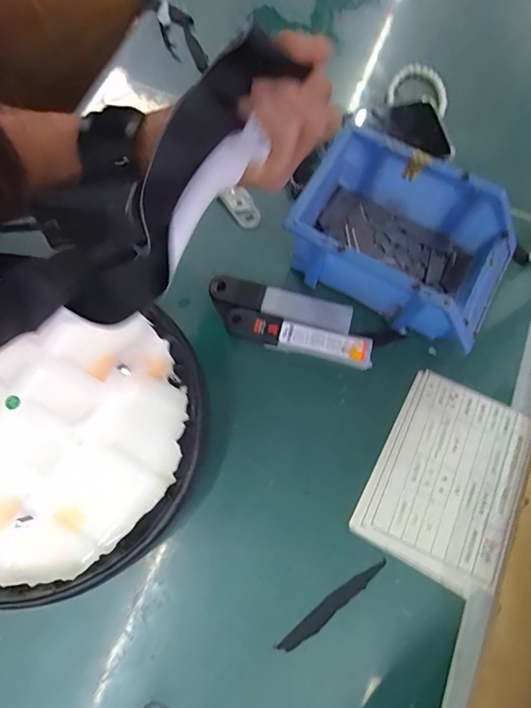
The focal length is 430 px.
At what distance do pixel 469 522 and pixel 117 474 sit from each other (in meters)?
0.275

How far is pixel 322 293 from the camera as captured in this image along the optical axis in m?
0.386

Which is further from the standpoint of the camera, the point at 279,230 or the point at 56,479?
the point at 279,230

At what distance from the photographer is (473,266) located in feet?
1.292

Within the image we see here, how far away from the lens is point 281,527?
33.9cm

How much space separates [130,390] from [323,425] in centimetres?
16.0

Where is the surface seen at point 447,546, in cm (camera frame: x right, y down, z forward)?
(14.3, 15.1, 33.5)

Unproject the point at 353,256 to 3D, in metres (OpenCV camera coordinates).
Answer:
(0.067, -0.074, 0.325)

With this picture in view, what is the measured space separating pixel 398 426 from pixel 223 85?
11.02 inches

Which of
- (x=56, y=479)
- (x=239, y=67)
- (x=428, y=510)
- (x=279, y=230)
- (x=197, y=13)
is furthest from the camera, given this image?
(x=197, y=13)

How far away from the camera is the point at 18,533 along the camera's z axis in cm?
28.0

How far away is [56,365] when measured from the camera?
30.8 cm

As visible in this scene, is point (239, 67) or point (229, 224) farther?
point (229, 224)

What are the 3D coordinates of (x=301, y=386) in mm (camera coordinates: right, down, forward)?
(31, 28, 372)

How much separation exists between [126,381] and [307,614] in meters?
0.219

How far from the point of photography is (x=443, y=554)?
13.09 inches

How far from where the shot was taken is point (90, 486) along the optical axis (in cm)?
29.3

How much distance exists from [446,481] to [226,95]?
32.2 centimetres

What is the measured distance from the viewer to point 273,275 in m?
0.394

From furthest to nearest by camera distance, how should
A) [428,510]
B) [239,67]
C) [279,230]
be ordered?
[279,230]
[428,510]
[239,67]

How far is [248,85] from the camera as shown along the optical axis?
0.242m

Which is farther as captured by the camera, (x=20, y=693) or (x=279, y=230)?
(x=279, y=230)

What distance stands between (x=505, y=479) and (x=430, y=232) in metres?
0.225
